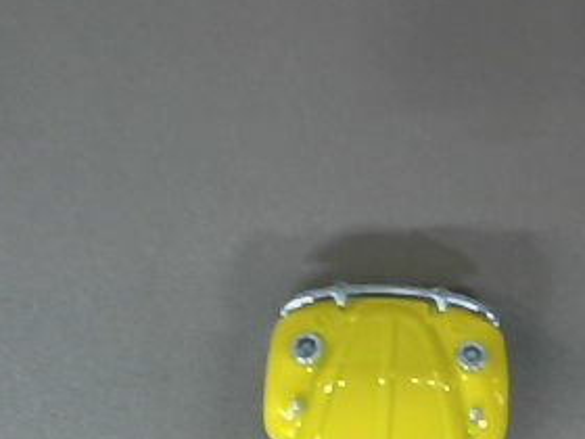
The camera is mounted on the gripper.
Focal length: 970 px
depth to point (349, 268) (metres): 0.203
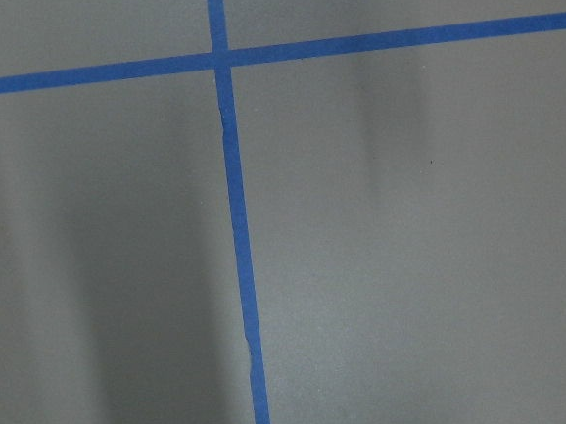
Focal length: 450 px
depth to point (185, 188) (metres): 0.291
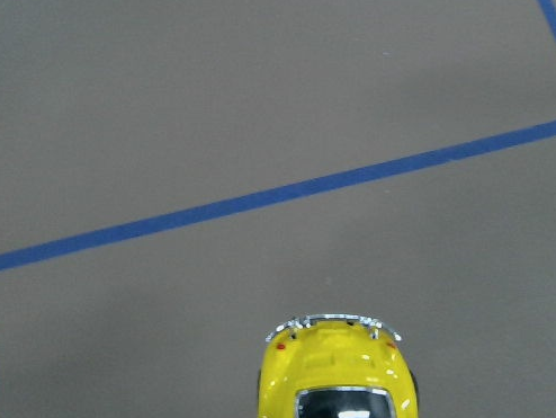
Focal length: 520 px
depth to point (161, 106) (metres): 0.338
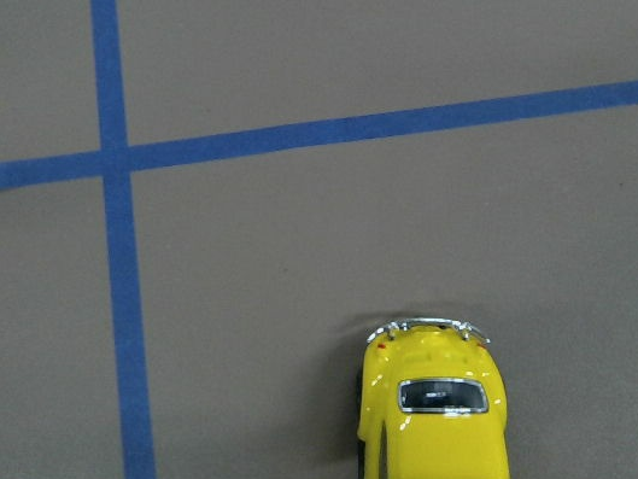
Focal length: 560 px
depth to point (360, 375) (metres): 0.194
